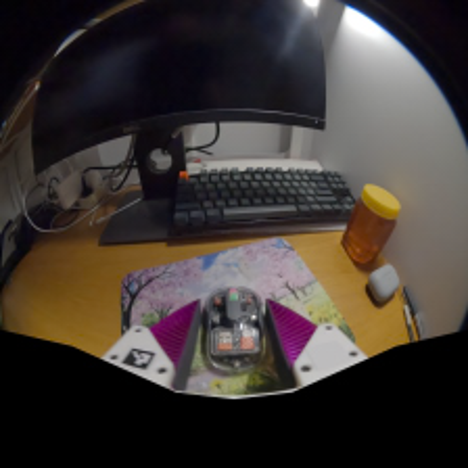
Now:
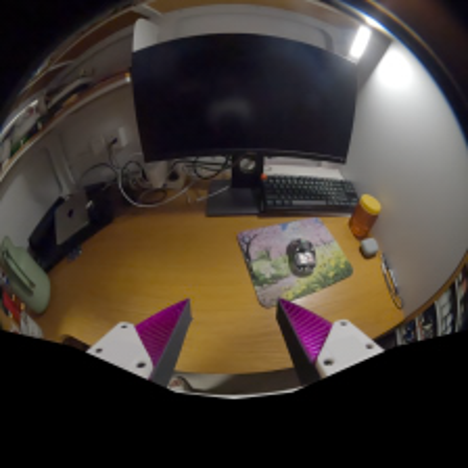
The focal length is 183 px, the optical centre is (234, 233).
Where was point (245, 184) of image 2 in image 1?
[161, 193]
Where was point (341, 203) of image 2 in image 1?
[325, 207]
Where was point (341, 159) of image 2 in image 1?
[316, 121]
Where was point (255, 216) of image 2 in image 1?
[164, 243]
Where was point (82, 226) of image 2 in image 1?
[12, 253]
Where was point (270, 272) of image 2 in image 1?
hidden
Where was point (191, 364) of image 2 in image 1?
out of view
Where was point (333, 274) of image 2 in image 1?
hidden
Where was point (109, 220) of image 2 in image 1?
[29, 248]
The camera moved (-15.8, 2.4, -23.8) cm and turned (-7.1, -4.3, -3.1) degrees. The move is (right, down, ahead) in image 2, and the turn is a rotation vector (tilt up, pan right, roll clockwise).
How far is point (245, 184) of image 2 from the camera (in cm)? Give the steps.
Match in image 1: (161, 193)
Lens distortion: too large to triangulate
Estimated depth: about 59.6 cm
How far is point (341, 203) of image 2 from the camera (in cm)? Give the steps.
Match in image 1: (325, 207)
Lens distortion: too large to triangulate
Estimated depth: about 51.0 cm
